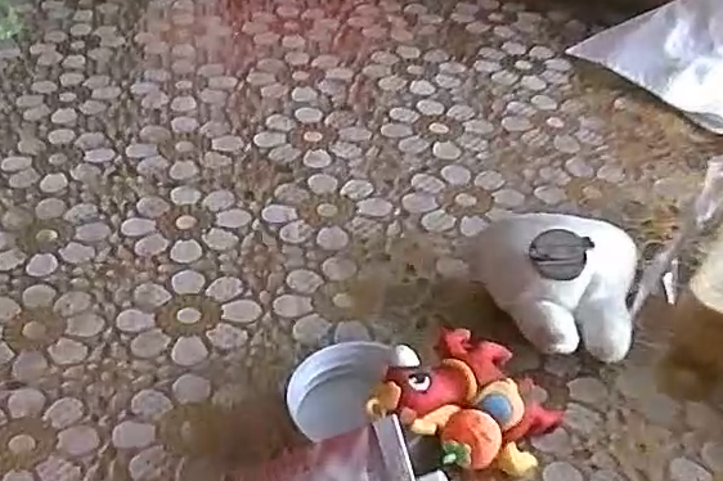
From the camera's point of view, does the white pouch need to move closer or farther to get to the red dragon keychain?
Closer.
The white pouch doesn't move. Which direction in the frame, up or down, does the white lid have to travel to reach it?
Up.
Taking the red dragon keychain as the fixed target, in which direction, right or left, must the white pouch travel within the frame?
Left.
In image coordinates, is the white pouch located right or left of the white lid?
Right.
in this photo, which way does the white lid have to slide to end up at the white toy: right or left?
Right.
